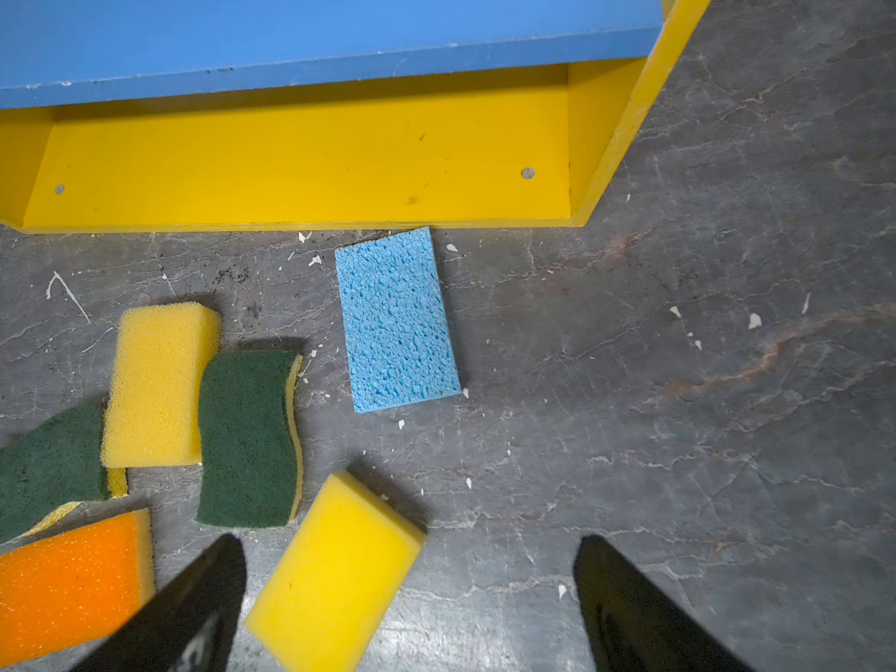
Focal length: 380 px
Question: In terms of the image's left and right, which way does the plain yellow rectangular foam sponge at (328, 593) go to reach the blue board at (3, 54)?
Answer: left

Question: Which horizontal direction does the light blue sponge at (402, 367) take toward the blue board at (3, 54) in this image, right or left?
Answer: left

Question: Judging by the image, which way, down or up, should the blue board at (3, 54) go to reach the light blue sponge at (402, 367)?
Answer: down

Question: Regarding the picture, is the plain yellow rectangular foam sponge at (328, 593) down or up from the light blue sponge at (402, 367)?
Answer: down

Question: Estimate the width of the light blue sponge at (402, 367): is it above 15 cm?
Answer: no

